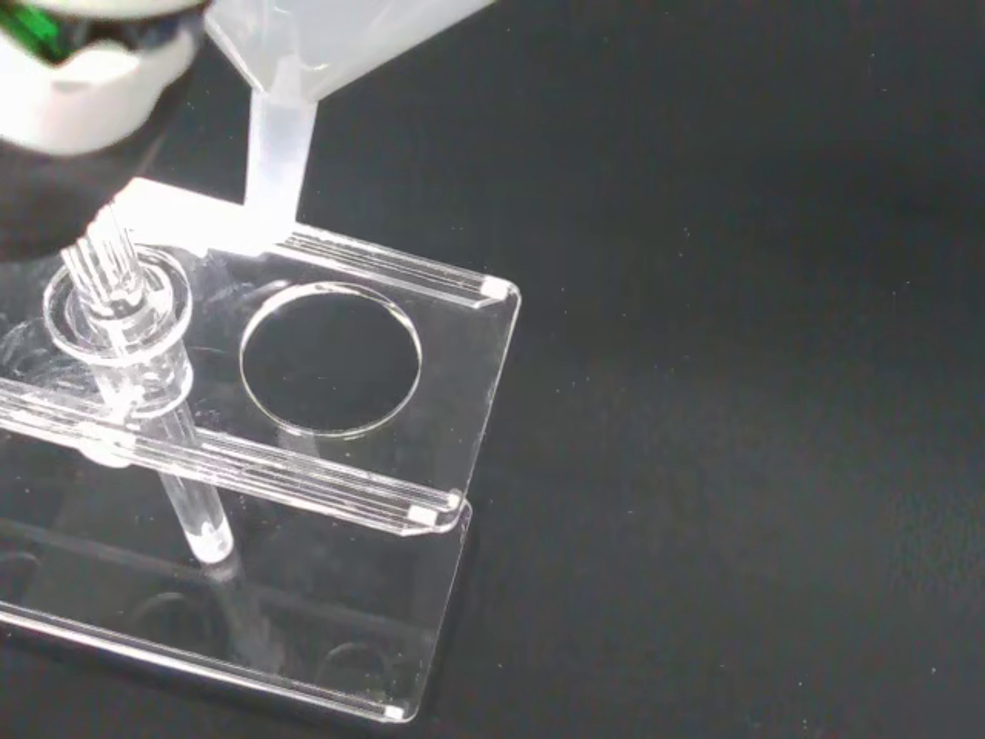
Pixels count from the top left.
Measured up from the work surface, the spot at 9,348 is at 178 mm.
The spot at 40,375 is 177 mm above the work surface.
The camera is 388 mm above the work surface.
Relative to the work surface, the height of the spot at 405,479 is 177 mm.
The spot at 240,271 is 180 mm above the work surface.
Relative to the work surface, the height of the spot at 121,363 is 178 mm.
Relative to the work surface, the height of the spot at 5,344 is 178 mm.
